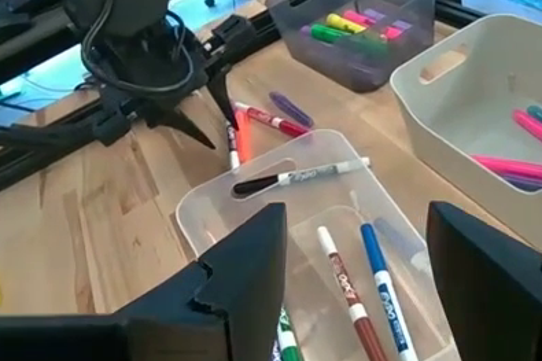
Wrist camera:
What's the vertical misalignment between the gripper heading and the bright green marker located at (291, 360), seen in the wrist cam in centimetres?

18.1 down

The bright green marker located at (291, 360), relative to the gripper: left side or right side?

left

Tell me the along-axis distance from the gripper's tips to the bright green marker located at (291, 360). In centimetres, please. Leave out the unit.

12.7

